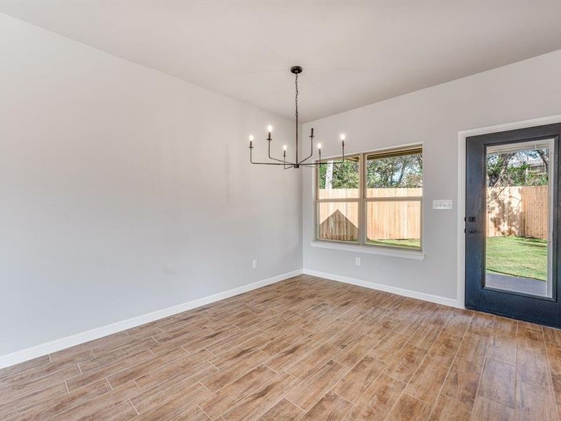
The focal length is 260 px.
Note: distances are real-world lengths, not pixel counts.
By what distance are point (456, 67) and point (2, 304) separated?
16.6 feet

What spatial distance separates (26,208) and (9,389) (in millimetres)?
1394

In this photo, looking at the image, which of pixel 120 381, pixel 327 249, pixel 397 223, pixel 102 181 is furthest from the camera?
pixel 327 249

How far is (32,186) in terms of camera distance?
234 cm

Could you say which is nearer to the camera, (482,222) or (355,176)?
(482,222)

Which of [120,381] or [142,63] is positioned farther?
[142,63]

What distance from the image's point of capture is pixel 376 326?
283 cm

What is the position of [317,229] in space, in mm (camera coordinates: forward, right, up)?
(4958, 716, -358)

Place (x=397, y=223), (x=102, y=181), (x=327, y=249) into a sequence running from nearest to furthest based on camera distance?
(x=102, y=181)
(x=397, y=223)
(x=327, y=249)

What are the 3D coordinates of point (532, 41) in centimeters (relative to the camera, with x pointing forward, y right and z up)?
(247, 248, 166)

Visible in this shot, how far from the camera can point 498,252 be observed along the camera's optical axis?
9.89 feet

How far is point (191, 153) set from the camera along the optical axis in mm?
3399

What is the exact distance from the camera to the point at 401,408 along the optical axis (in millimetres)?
1694

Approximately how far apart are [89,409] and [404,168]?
4.27 metres

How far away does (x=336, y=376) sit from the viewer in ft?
6.63

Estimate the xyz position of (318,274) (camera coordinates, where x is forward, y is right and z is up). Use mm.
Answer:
(4810, 708, -1200)

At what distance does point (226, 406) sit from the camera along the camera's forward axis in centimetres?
175

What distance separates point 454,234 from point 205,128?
358 cm

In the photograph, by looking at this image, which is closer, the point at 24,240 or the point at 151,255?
the point at 24,240

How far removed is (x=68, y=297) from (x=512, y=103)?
5.12 metres

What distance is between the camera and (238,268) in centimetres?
394

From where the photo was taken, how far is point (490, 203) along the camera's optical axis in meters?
3.05

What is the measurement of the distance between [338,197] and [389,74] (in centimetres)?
214
